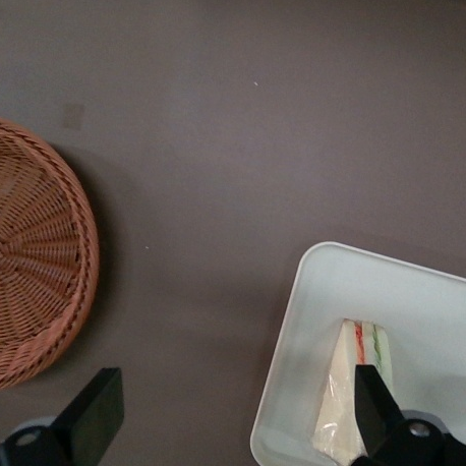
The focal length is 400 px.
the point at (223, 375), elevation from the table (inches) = 0.0
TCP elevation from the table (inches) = 11.0
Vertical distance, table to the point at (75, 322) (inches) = 2.2
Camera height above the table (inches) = 17.4
